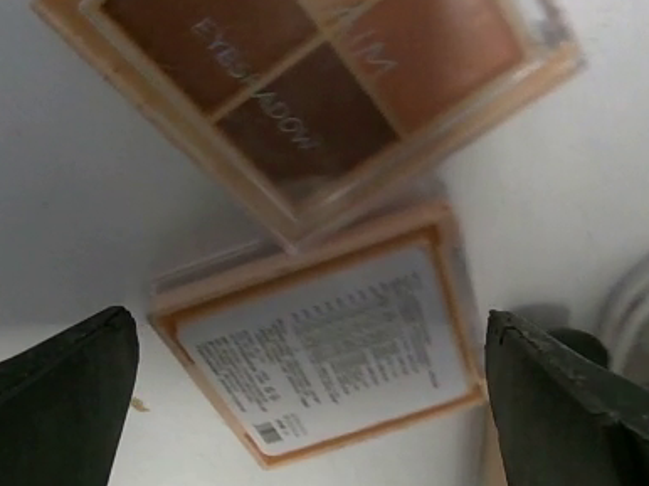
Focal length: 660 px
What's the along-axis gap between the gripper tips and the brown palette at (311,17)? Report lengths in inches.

~0.7 in

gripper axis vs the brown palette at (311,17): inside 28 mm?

no

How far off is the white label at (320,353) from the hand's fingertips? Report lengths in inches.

~0.6 in

